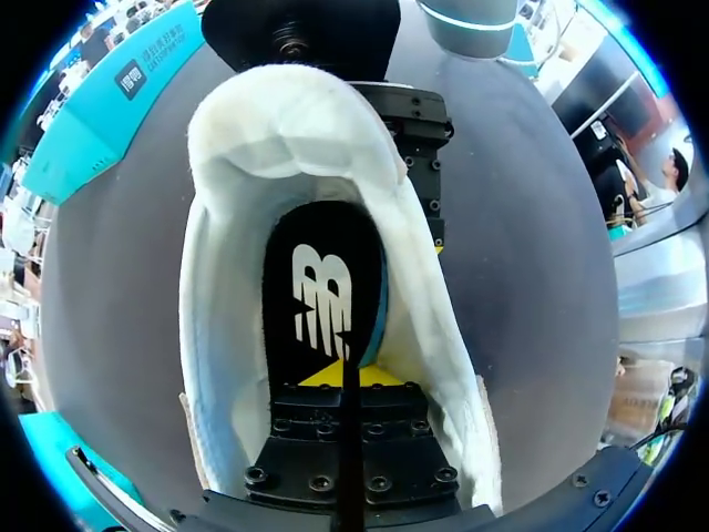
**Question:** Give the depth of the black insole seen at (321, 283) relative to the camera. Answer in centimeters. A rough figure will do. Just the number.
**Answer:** 10

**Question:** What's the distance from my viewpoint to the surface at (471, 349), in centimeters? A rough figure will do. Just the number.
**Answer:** 14

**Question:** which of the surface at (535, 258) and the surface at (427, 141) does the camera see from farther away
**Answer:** surface at (535, 258)

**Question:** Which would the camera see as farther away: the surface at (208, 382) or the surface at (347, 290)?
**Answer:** surface at (347, 290)

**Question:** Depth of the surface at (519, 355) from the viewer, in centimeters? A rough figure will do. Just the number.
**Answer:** 14

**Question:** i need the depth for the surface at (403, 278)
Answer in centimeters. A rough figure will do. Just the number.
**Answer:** 7

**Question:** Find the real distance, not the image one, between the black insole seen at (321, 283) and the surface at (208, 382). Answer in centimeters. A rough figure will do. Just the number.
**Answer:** 6

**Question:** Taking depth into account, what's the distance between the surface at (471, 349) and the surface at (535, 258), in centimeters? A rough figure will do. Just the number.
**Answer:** 10

